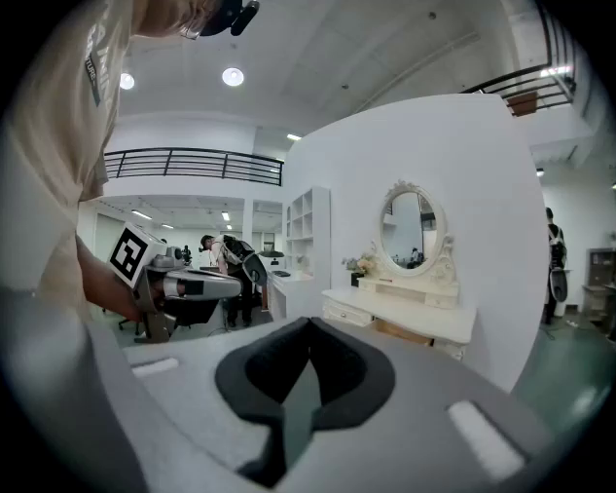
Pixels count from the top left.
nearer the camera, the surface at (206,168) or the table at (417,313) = table at (417,313)
